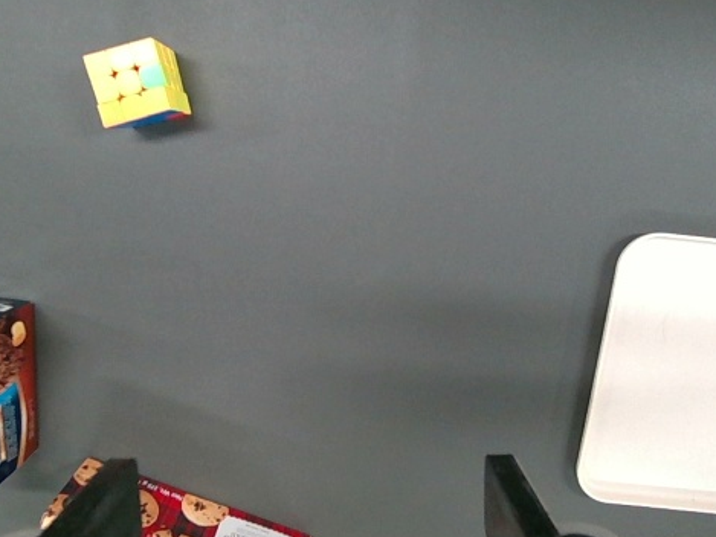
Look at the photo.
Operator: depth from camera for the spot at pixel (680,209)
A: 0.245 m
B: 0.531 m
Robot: B
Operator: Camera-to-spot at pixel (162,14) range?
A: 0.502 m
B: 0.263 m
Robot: A
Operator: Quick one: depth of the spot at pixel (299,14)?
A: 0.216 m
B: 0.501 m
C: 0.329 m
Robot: B
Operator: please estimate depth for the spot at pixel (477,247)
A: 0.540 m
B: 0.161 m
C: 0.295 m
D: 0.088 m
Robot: A
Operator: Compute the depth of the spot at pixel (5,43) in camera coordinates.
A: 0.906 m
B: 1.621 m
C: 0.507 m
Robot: C
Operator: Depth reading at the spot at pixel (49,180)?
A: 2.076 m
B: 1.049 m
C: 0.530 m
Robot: C
